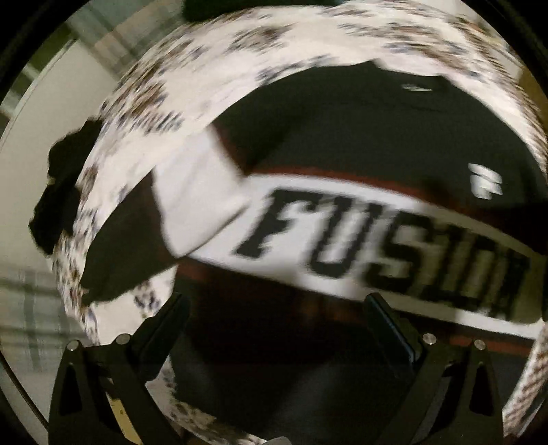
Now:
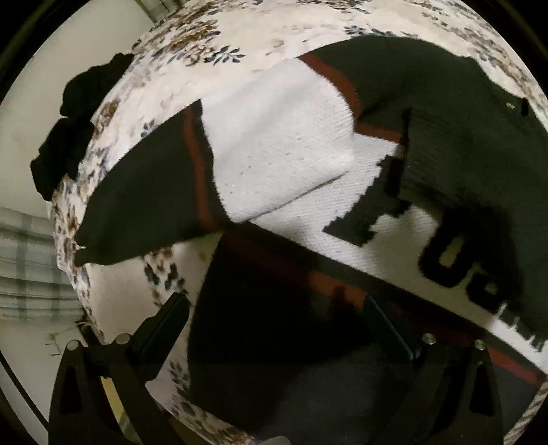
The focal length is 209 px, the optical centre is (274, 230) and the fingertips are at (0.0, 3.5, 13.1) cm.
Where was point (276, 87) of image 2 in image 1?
[192, 157]
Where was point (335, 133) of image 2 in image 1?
[227, 184]
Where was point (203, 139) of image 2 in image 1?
[157, 201]
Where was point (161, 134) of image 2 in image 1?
[130, 199]
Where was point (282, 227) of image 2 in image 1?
[209, 256]
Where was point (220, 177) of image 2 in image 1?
[167, 228]
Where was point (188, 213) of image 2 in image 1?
[153, 255]
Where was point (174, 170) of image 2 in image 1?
[141, 227]
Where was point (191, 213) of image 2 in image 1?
[155, 255]
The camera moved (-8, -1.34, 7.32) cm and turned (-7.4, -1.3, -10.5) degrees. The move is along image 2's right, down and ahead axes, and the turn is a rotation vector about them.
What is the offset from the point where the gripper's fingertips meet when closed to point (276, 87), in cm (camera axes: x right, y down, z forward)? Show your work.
Match in image 1: (192, 157)
Lens distortion: too large to triangulate
Depth by eye ≈ 16.2 cm
Right of the camera ≈ 0.2 cm
Down from the camera ≈ -13.4 cm
Offset = (right, down, depth) - fingertips = (0.2, -13.4, 16.2) - (0.0, 3.5, 13.1) = (0.2, -16.9, 3.1) cm
Between the fingers? no
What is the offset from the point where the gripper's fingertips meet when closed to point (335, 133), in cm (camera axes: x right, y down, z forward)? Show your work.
Match in image 1: (227, 184)
Lens distortion: too large to triangulate
Depth by eye ≈ 14.5 cm
Right of the camera ≈ 4.7 cm
Down from the camera ≈ -7.6 cm
Offset = (right, down, depth) - fingertips = (4.7, -7.6, 14.5) - (0.0, 3.5, 13.1) = (4.7, -11.1, 1.4) cm
Between the fingers? no
